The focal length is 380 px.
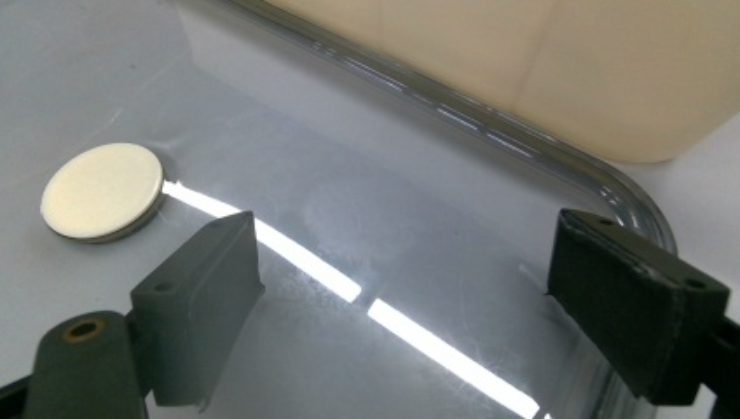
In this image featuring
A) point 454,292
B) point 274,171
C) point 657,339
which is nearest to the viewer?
point 657,339

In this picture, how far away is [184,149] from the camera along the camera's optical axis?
0.429 ft

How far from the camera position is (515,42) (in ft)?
0.378

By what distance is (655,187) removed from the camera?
0.409 feet

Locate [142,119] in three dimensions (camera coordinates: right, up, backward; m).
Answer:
(-0.083, 0.033, -0.138)

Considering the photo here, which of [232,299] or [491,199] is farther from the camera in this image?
[491,199]

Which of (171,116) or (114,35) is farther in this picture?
(114,35)

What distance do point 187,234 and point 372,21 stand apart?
10.1 centimetres

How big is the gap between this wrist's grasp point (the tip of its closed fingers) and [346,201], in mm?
21

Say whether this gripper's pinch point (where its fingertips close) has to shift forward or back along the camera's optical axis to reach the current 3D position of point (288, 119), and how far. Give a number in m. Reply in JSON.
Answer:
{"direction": "forward", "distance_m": 0.026}

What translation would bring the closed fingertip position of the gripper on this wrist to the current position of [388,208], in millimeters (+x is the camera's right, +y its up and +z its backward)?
(-3, 9, -7)

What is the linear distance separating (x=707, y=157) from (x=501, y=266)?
89mm

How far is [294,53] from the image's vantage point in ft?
0.516

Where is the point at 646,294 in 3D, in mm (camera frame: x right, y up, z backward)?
(48, -14, -65)

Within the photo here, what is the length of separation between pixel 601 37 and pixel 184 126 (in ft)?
0.442

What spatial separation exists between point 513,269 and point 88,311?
11.8 centimetres

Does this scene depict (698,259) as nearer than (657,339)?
No

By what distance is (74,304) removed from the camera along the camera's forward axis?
103 mm

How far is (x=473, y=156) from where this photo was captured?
13.0cm

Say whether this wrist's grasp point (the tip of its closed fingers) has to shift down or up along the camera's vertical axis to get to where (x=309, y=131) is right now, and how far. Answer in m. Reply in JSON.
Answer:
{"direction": "up", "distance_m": 0.036}

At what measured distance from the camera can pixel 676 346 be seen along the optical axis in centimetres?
6.1

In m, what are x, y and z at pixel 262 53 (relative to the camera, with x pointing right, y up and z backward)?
(-0.044, 0.065, -0.157)

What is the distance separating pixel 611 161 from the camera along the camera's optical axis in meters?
0.129

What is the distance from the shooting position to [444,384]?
0.093 metres

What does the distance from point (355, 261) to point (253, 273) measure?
0.030m

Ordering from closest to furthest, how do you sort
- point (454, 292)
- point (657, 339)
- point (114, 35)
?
point (657, 339), point (454, 292), point (114, 35)

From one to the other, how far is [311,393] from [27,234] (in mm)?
100
